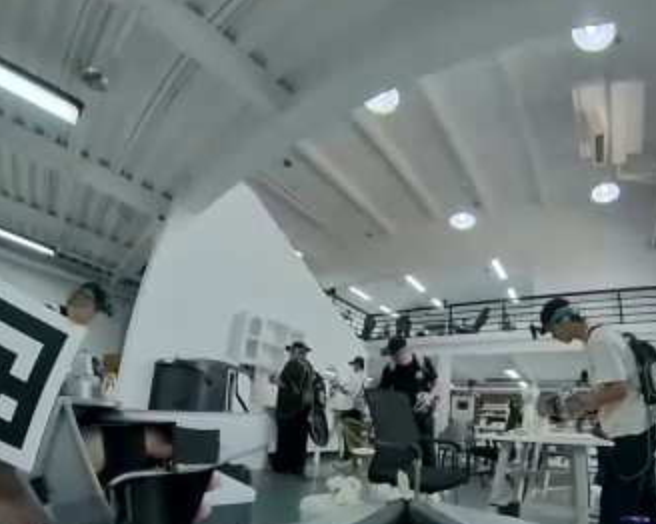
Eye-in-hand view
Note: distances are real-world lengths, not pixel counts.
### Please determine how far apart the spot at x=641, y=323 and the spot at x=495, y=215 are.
About 12.6 ft, straight-line.

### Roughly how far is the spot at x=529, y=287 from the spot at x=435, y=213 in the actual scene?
Just about 9.1 ft.

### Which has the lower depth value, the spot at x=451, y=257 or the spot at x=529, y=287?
The spot at x=529, y=287 sits closer.

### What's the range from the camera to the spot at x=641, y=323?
The depth is 11.3 ft.

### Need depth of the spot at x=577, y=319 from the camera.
4.1 ft, roughly.

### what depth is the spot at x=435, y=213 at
Estimated at 22.9 ft.

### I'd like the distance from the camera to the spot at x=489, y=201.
The spot at x=489, y=201 sits about 20.1 ft away.

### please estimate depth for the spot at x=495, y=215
Roughly 20.7 ft.

